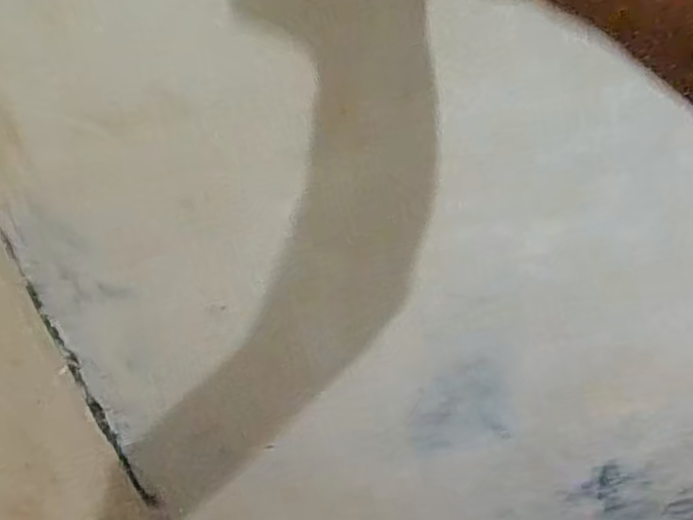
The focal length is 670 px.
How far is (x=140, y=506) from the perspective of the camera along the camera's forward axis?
656mm

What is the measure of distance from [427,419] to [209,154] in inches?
16.17

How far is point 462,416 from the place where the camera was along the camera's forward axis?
0.73m

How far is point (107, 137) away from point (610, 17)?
1.013 feet

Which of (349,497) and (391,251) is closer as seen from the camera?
(391,251)

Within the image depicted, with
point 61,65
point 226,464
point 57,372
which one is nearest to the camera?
point 61,65

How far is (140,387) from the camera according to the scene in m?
0.60

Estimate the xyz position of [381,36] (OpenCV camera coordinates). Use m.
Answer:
(0.022, -0.138, 0.428)

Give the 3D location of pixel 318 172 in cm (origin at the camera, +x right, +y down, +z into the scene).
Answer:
(-2.0, -6.2, 49.0)

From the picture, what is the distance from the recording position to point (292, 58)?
0.44 meters

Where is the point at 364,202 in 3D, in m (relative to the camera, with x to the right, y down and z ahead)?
(0.014, -0.042, 0.509)

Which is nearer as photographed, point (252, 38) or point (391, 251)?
point (252, 38)

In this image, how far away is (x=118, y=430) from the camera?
0.62m

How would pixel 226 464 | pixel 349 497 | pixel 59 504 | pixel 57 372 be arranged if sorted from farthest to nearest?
pixel 349 497, pixel 226 464, pixel 57 372, pixel 59 504

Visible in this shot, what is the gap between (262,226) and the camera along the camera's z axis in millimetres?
518

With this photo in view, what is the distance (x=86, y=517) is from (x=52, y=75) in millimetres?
326

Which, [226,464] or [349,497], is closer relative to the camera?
[226,464]

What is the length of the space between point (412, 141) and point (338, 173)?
0.06 metres

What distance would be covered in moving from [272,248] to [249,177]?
2.63 inches

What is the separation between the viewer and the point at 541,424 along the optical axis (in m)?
0.74

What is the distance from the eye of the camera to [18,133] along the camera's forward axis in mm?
432

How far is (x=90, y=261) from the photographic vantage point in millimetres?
507

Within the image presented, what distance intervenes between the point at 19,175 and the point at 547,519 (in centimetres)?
81.9
